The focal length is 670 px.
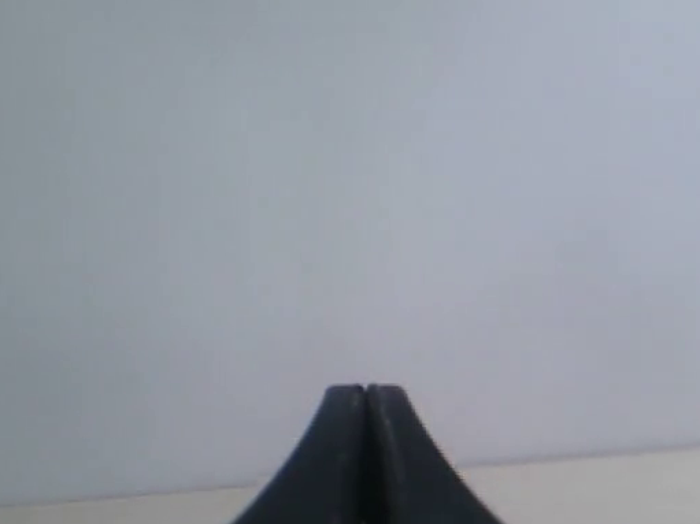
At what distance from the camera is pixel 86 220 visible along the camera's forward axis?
64.5 centimetres

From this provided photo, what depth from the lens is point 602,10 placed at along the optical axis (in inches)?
24.95

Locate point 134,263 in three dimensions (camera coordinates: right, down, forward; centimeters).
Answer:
(-20.8, 0.1, 65.9)

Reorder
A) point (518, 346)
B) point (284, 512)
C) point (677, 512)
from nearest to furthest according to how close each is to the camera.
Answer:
1. point (284, 512)
2. point (677, 512)
3. point (518, 346)

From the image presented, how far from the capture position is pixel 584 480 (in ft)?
2.282

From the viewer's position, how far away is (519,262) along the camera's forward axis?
690 millimetres

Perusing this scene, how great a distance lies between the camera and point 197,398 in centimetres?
69.9

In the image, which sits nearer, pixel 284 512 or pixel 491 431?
pixel 284 512

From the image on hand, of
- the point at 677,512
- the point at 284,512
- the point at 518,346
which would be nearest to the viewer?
the point at 284,512

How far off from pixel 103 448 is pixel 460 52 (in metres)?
0.530

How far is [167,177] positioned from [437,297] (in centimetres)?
29.2

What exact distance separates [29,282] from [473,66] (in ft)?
1.541

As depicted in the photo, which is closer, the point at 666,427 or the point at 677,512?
the point at 677,512

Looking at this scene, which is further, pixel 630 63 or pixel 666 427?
pixel 666 427

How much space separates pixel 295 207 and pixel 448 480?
584 millimetres

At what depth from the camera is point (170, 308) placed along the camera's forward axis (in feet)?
2.211

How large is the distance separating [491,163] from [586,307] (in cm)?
18.7

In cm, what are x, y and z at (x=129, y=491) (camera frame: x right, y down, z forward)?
(-22.8, 23.8, 71.3)

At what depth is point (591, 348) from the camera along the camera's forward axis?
2.355 feet

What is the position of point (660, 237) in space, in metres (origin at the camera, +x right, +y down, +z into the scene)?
(0.321, -0.026, 0.693)

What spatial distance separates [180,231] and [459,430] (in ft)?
1.181

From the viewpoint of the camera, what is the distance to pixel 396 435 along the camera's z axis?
0.314ft

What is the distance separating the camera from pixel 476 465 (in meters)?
0.739
